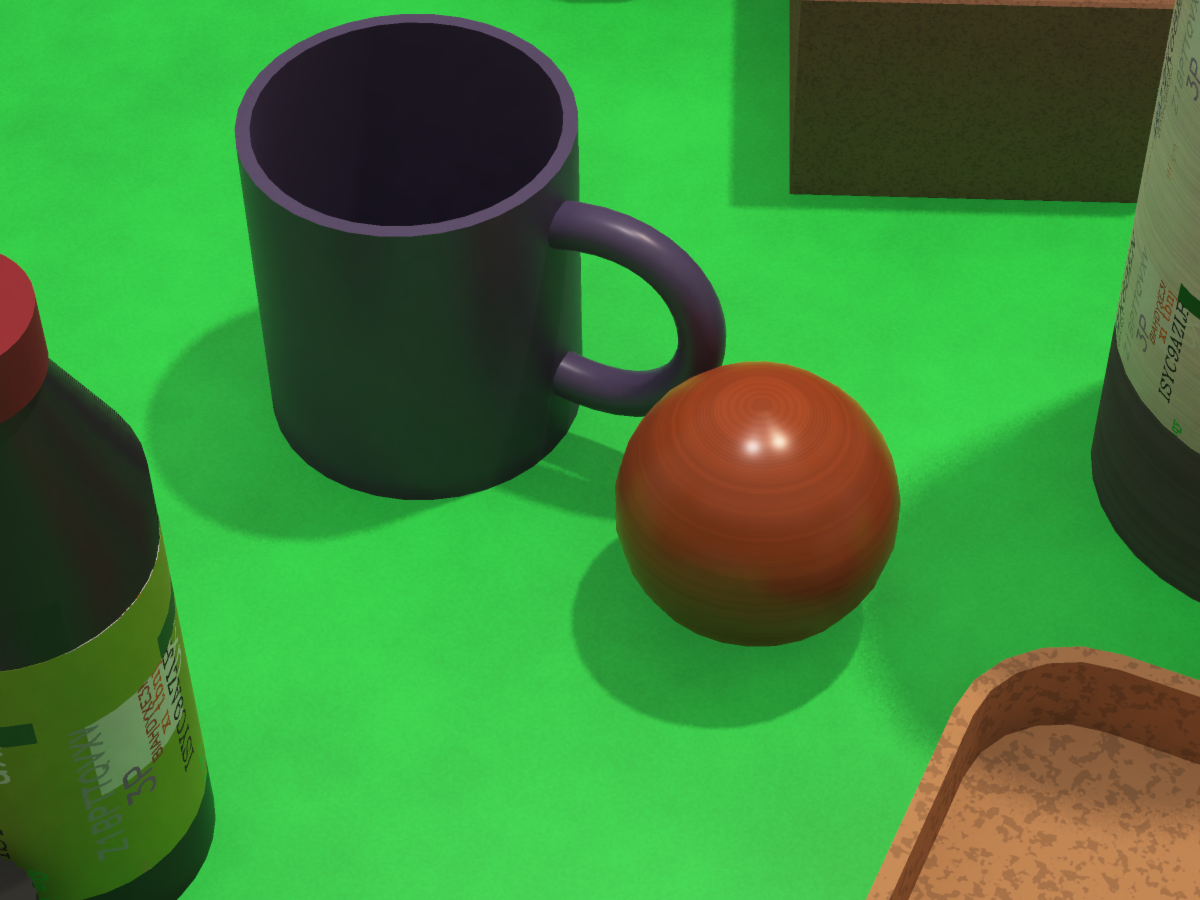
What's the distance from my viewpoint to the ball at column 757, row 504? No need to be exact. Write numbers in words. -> fifty centimetres
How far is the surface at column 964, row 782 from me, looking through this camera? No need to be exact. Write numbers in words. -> fifty-one centimetres
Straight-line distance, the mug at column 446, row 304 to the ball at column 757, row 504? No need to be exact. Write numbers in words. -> eight centimetres
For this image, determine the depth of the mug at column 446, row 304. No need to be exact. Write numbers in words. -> fifty-two centimetres
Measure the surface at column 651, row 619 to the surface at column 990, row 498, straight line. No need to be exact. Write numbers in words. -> eight centimetres
